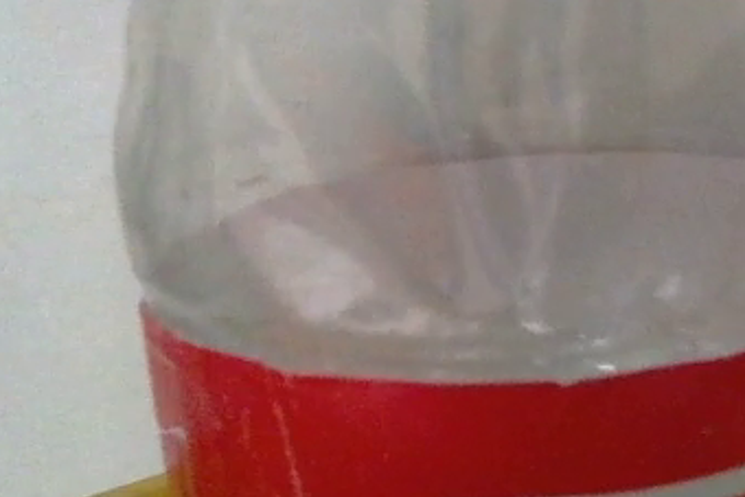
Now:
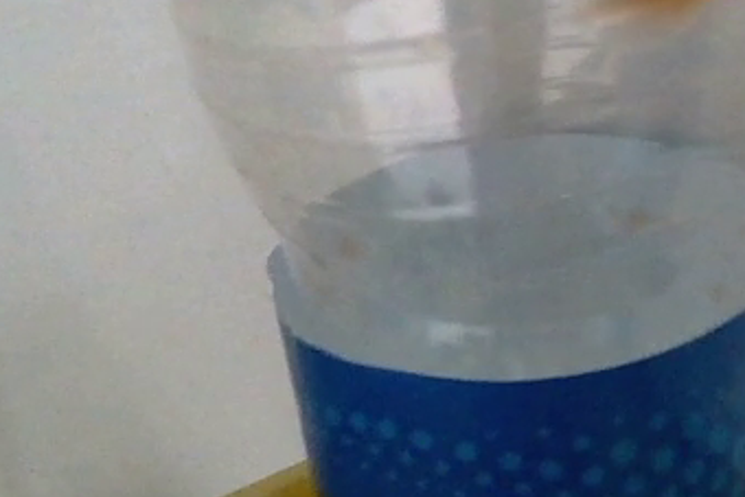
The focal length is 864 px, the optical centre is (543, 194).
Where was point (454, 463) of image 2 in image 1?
moved
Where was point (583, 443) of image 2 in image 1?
moved
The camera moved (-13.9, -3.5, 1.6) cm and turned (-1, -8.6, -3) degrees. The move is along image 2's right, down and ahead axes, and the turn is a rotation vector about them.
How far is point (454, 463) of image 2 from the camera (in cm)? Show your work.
Same point in image 1: it moved, so can't triangulate
Estimated depth: about 5.3 cm
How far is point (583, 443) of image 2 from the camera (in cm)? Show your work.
Same point in image 1: it moved, so can't triangulate
Estimated depth: about 5.2 cm
